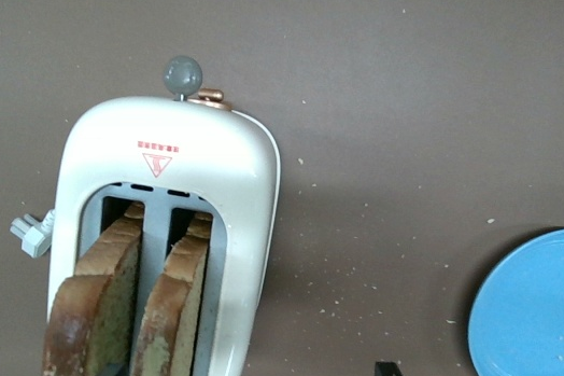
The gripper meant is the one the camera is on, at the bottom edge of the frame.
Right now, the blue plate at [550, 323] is 39 centimetres from the gripper tips.
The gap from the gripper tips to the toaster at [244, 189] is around 11 centimetres.
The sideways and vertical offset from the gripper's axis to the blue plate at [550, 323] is 29 centimetres to the right and 7 centimetres down.
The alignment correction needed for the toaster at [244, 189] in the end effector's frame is 1 centimetre to the left and 7 centimetres up.
